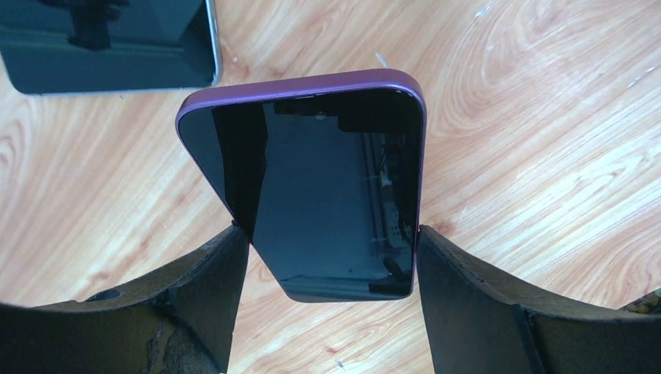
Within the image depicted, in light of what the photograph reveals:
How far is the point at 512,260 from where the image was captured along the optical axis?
215mm

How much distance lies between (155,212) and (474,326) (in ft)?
0.77

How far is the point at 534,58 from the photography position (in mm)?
178

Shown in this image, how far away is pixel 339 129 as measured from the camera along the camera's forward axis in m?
0.10

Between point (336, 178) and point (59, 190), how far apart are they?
0.850 feet

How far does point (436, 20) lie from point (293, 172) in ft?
0.43

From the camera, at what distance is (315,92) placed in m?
0.09

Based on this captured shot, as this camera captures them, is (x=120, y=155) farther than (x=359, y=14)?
Yes

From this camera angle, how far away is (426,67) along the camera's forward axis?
189 mm

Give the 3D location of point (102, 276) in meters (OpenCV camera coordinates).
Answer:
(-0.189, 0.075, 0.282)

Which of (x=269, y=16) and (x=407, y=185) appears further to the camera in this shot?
(x=269, y=16)

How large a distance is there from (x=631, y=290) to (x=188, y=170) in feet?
0.98

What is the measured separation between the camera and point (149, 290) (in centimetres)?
7.8

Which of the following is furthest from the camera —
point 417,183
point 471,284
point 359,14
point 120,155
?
point 120,155

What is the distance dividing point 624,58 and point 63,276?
0.42 m

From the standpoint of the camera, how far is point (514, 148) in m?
0.19

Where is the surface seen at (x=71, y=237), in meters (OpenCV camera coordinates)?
(-0.209, 0.041, 0.275)

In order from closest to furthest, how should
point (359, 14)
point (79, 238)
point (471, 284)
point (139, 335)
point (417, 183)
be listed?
point (139, 335) < point (471, 284) < point (417, 183) < point (359, 14) < point (79, 238)

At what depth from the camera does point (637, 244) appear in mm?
199

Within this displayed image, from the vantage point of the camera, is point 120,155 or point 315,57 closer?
point 315,57

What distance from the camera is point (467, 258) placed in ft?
0.34

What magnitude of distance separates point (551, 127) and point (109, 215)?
0.31 m

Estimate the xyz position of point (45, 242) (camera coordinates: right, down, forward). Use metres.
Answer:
(-0.235, 0.045, 0.281)
